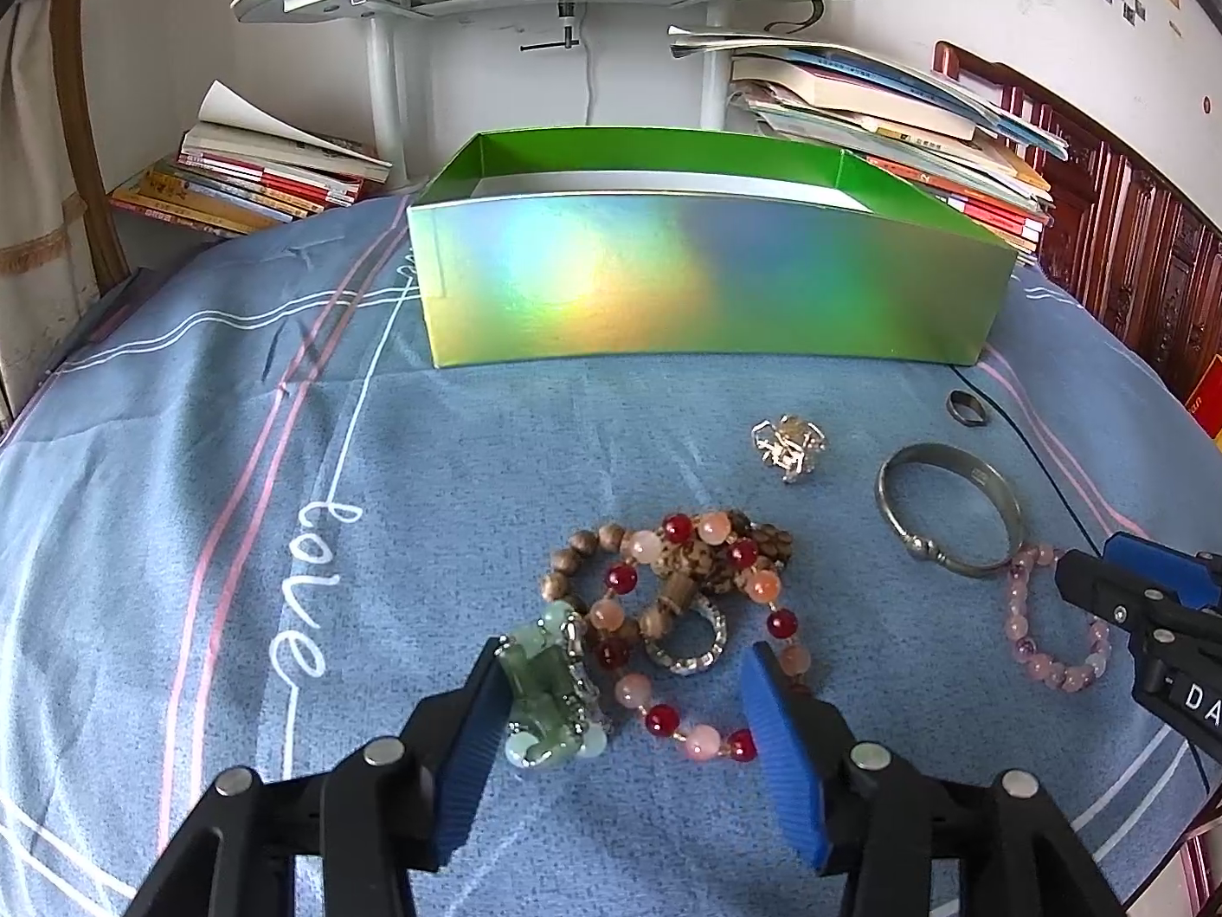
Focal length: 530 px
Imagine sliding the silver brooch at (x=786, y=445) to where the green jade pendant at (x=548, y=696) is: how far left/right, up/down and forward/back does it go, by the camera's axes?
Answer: Left 6.7 cm, down 6.0 cm, back 5.6 cm.
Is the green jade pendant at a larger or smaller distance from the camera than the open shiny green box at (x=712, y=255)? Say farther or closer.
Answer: Closer.
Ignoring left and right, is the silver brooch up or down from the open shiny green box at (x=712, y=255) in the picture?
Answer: Down.
